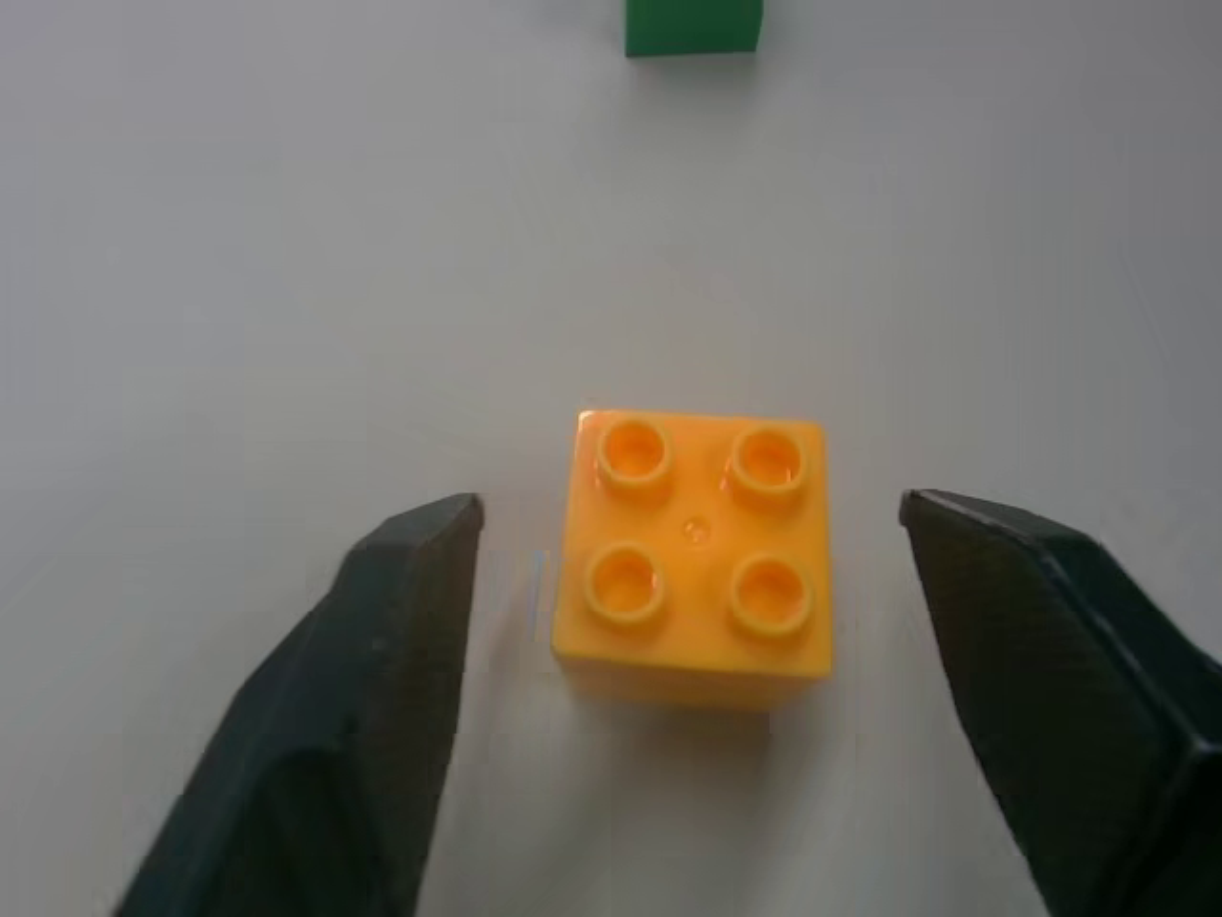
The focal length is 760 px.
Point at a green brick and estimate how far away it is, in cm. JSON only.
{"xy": [663, 27], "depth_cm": 16.7}
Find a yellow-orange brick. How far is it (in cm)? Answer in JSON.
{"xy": [694, 600], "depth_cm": 8.7}
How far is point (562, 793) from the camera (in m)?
0.103
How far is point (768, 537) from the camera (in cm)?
9.1
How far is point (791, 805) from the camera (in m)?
0.100
